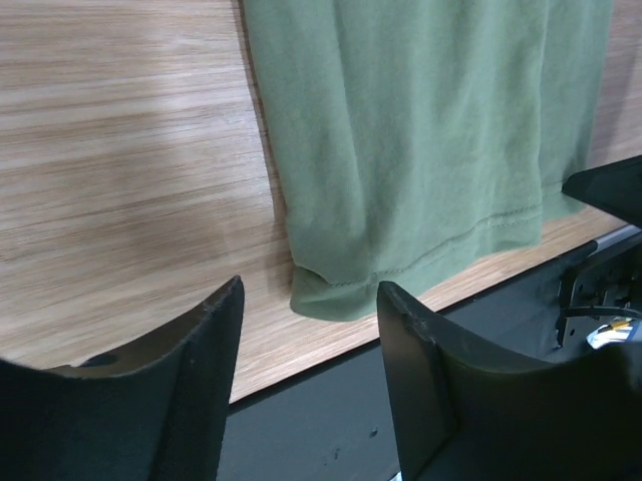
1. Straight-line distance, point (31, 283) to point (374, 31) in cm?
14.9 centimeters
2. Compute the norm of the vector from point (290, 207) to point (292, 389). Report lengths in cm.
9.3 centimeters
3. How far is point (505, 358) from me, looking through this camera in cm?
7.6 centimeters
